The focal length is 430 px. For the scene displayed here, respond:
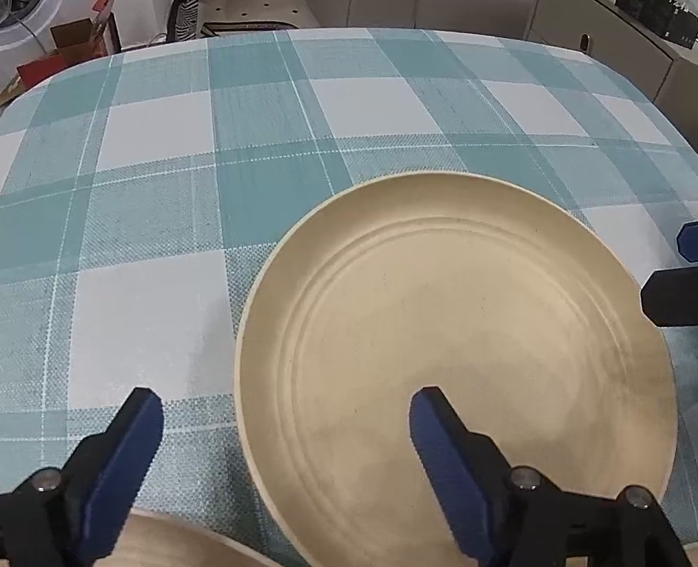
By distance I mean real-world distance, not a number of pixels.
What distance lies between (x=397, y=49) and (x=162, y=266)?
28.5 centimetres

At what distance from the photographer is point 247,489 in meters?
0.140

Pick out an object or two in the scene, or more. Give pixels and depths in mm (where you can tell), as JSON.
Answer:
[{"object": "checked tablecloth", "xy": [154, 210], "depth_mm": 206}, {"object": "large cream plate", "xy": [457, 375], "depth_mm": 174}, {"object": "low cabinet", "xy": [629, 38]}]

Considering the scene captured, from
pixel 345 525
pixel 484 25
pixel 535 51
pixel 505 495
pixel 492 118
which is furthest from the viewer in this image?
pixel 484 25

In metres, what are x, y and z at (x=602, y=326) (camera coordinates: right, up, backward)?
(0.131, -0.022, -0.188)

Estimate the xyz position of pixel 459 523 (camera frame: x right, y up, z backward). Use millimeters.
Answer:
(26, -52, -79)

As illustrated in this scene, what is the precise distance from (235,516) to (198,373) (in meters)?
0.060

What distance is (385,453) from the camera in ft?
0.495

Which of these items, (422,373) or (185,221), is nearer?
(422,373)

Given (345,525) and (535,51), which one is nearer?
(345,525)

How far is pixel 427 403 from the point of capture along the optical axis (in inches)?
4.22

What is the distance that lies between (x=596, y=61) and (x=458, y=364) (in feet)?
1.607

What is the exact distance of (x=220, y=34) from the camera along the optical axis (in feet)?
4.003

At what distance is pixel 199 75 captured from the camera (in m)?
0.286

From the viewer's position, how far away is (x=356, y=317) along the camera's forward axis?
17.9 cm

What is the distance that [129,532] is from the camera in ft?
0.351

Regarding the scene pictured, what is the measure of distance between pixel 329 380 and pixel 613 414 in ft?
0.449

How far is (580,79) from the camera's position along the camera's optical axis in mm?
376
